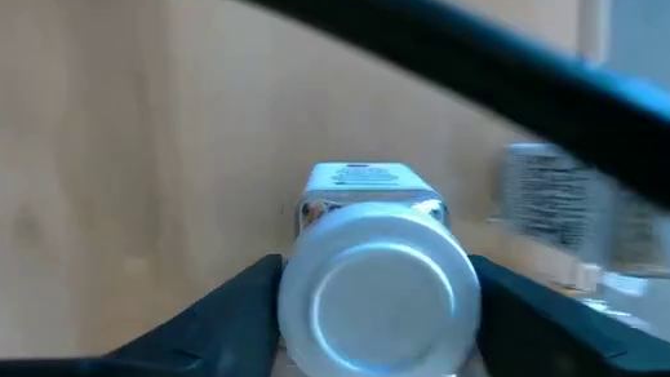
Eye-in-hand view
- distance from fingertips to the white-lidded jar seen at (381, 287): 2.3 centimetres.
